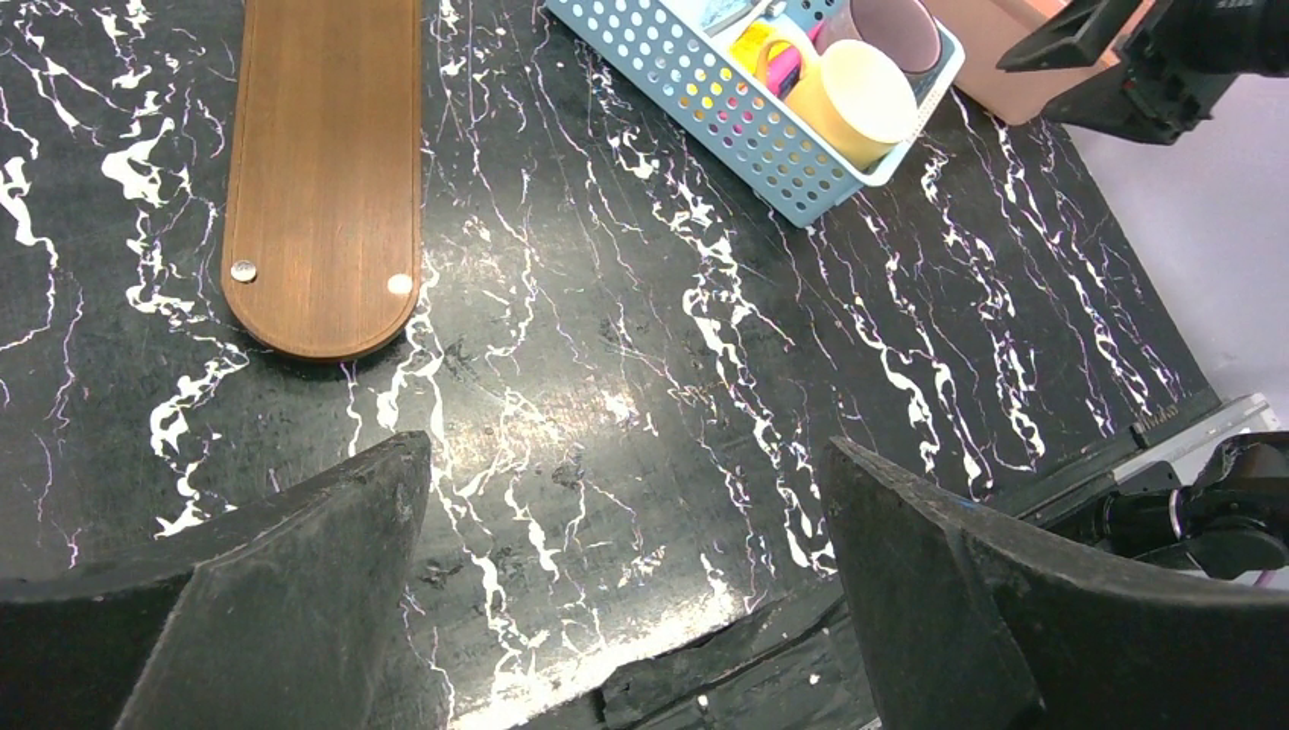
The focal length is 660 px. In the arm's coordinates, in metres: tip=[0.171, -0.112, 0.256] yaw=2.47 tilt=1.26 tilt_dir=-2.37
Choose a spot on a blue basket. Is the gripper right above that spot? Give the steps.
Blue basket: at (686, 75)
Spot straight below the gripper: (471, 548)
Gap right in the picture ≈ 0.117 m
Gap up in the picture ≈ 0.330 m
Picture right, in the arm's axes = (cos(yaw), sin(yaw)) = (cos(2.47), sin(2.47)) = (-0.783, 0.622)
Picture up, in the arm's axes = (-sin(yaw), cos(yaw)) = (-0.622, -0.783)
Move = gap right × picture right + gap up × picture up = 0.117 × (-0.783, 0.622) + 0.330 × (-0.622, -0.783) = (-0.297, -0.186) m
Goal = tip + move = (0.171, -0.112) + (-0.297, -0.186) = (-0.126, -0.298) m
Length of the move = √((-0.297)² + (-0.186)²) = 0.350 m
Lined up (within 0.02 m)? 0.350 ≥ 0.02, so no
